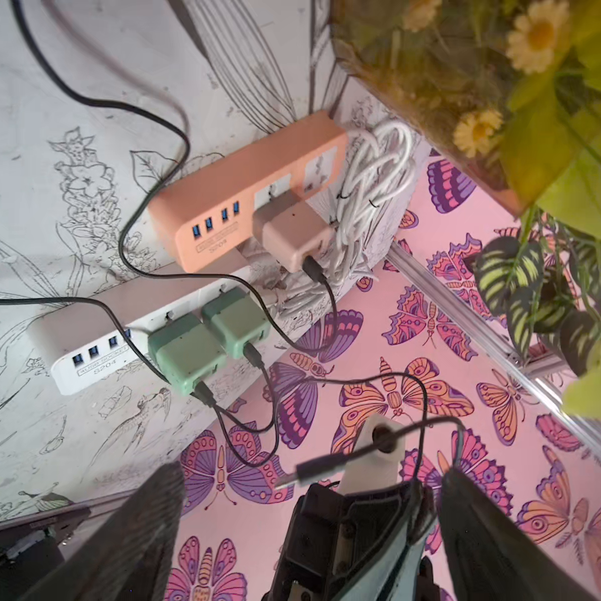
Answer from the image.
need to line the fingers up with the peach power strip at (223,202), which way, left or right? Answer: left
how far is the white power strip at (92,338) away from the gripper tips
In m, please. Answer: 0.182 m
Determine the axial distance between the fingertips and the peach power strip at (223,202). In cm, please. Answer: 15.5 cm
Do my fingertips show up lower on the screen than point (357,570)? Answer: no
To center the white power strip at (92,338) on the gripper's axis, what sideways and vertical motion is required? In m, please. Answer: 0.138 m left, then 0.031 m down
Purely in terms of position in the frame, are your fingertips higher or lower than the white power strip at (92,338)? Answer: lower
